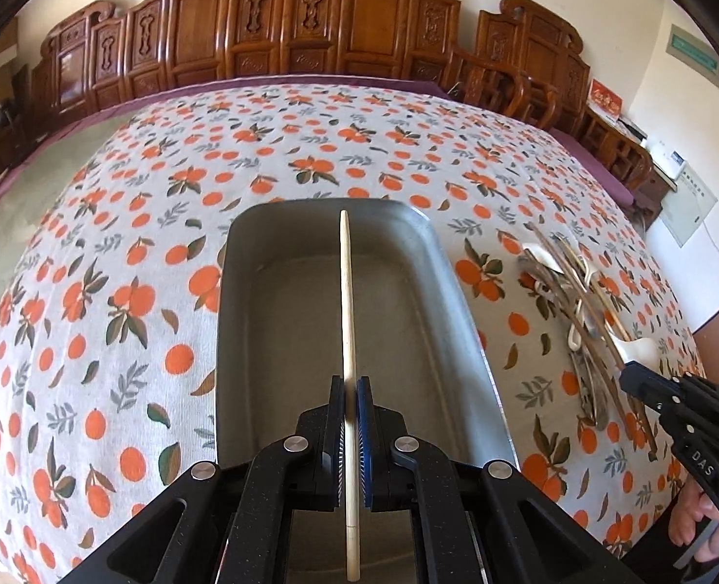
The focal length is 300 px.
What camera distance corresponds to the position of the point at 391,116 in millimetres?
423

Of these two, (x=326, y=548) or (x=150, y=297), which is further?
(x=150, y=297)

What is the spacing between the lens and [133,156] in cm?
30.0

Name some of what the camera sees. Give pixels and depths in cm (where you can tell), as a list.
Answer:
- pale chopstick [346,311]
- grey metal tray [452,291]: 15.7 cm

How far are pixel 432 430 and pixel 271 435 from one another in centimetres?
9.2

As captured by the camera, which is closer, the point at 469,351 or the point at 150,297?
the point at 469,351

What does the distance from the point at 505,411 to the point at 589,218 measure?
0.378 m

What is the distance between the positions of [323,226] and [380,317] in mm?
72

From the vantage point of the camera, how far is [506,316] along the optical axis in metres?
0.216

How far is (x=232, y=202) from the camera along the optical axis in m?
0.251

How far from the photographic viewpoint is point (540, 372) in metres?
0.191

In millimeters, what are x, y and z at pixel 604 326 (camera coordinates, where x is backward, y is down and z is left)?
(-208, 27, -229)

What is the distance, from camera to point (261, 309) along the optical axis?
188mm

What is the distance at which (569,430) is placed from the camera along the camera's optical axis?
0.164 m

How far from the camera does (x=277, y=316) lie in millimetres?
187

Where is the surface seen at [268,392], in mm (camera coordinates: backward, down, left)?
(-158, 57, 52)

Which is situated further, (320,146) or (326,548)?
(320,146)

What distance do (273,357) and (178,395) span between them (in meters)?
0.065
